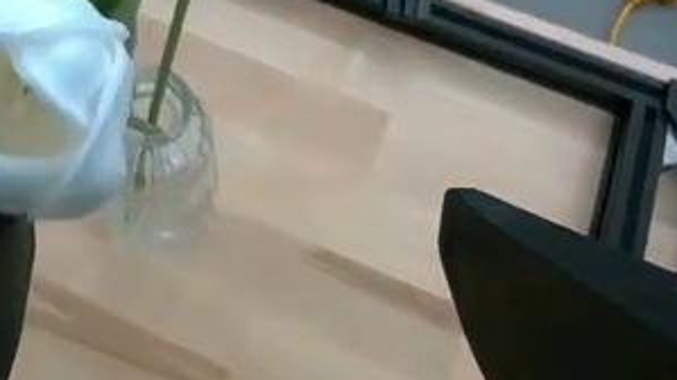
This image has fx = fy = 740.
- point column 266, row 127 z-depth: 40.9 centimetres
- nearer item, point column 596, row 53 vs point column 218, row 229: point column 218, row 229
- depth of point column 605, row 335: 8.1 centimetres
